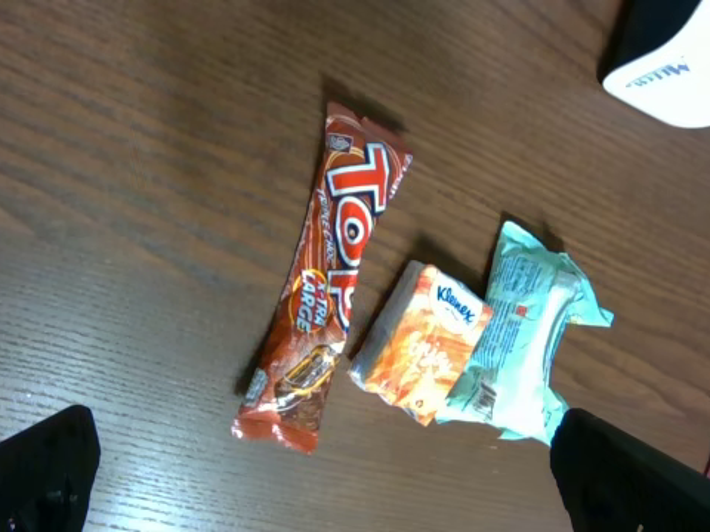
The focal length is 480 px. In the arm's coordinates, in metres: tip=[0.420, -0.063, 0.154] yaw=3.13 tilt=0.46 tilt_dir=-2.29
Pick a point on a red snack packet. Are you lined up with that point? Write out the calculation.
Red snack packet: at (366, 161)
Spot straight below the gripper: (222, 299)
Gap right in the picture: about 0.063 m
Gap up in the picture: about 0.070 m
Picture right, in the arm's axes = (cos(yaw), sin(yaw)) = (cos(3.13), sin(3.13)) = (-1.000, 0.012)
Picture up, in the arm's axes = (-sin(yaw), cos(yaw)) = (-0.012, -1.000)
Move = gap right * picture right + gap up * picture up = 0.063 * (-1.000, 0.012) + 0.070 * (-0.012, -1.000) = (-0.064, -0.069) m
Target = tip + move = (0.420, -0.063) + (-0.064, -0.069) = (0.356, -0.132) m
Distance to move = sqrt((-0.064)^2 + (-0.069)^2) = 0.094 m
Lined up (within 0.02 m)? 0.094 >= 0.02, so no
